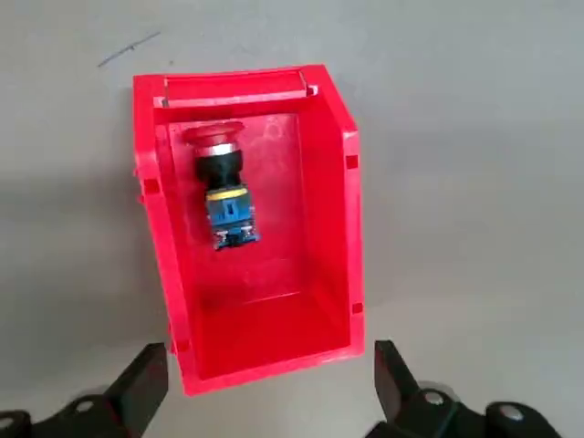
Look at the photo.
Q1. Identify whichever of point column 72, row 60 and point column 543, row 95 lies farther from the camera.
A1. Point column 543, row 95.

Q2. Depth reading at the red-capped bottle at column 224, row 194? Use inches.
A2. 8.6 in.

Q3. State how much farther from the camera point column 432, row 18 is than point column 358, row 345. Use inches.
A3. 1.5 in.

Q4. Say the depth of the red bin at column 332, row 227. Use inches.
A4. 8.5 in.

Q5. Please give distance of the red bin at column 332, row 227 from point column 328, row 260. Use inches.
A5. 1.1 in.

